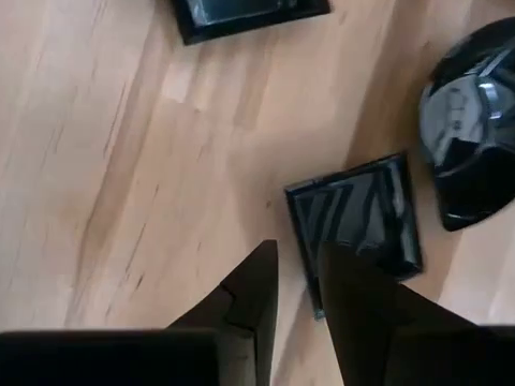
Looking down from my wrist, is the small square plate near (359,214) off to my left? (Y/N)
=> N.
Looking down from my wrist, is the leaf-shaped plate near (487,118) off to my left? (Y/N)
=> N.
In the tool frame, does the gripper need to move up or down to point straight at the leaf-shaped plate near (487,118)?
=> You'd move up.
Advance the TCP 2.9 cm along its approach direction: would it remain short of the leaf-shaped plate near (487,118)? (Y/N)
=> Y.
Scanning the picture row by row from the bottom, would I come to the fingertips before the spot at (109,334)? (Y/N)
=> N.
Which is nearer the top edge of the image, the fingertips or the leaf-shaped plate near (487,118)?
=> The leaf-shaped plate near (487,118) is nearer the top of the image than the fingertips.
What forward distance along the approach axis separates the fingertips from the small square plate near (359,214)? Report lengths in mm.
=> Close to 53 mm.
